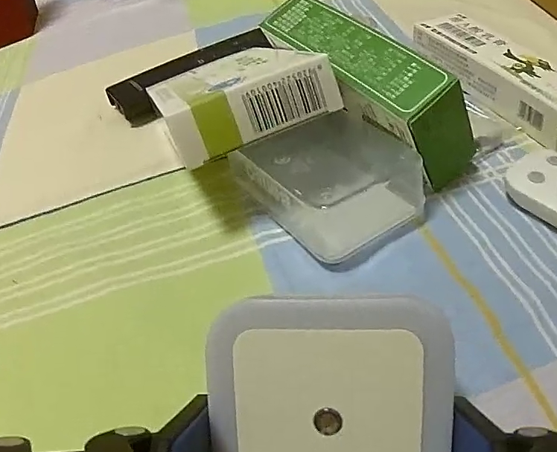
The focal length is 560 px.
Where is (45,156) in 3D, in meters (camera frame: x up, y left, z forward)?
(0.045, 0.144, 0.321)

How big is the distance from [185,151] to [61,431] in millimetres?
118

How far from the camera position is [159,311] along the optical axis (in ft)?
0.731

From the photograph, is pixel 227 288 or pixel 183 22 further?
pixel 183 22

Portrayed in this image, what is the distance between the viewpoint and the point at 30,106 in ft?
1.228

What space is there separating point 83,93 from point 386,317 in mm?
315

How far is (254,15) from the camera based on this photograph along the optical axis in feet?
1.391

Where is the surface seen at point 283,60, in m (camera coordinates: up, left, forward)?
(0.072, -0.001, 0.233)

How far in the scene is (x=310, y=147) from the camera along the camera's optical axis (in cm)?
23.7

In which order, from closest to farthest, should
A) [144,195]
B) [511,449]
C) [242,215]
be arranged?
[511,449], [242,215], [144,195]

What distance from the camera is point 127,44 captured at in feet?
1.374

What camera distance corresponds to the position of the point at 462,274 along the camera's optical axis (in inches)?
8.41

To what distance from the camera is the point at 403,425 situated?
0.126 metres

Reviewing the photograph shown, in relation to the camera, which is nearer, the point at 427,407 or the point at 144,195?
the point at 427,407

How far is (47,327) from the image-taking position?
8.88 inches

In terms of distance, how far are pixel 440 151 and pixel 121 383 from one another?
0.533ft

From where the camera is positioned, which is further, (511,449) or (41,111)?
(41,111)

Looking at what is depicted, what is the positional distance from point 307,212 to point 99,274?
0.098 m

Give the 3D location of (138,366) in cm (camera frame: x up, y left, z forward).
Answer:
(-5.3, 5.5, 20.5)

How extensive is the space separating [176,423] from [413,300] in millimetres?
63

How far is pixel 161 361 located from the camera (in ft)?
0.672

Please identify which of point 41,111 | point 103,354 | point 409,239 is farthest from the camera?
point 41,111

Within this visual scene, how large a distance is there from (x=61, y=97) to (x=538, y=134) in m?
0.316
